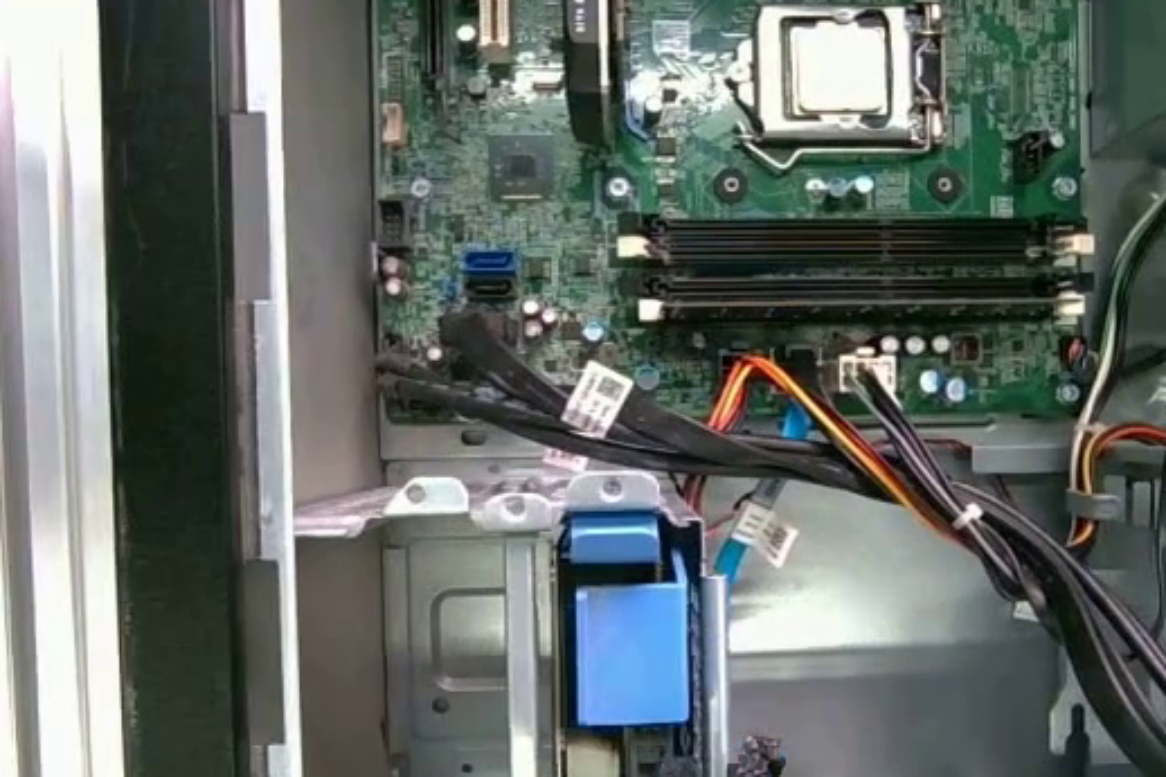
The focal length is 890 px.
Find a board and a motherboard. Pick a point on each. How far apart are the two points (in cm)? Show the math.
Board: pixel (1011, 12), depth ~ 31.0 cm
Motherboard: pixel (692, 134), depth ~ 30.5 cm
Offset across the image ~ 12.1 cm
Depth offset = 31.0 - 30.5 = 0.5 cm
Straight-line distance = sqrt(offset across the image**2 + depth offset**2) = sqrt(12.1**2 + 0.5**2) = 12.1 cm
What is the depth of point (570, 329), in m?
0.301
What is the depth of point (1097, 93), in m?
0.318
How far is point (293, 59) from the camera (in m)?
0.228
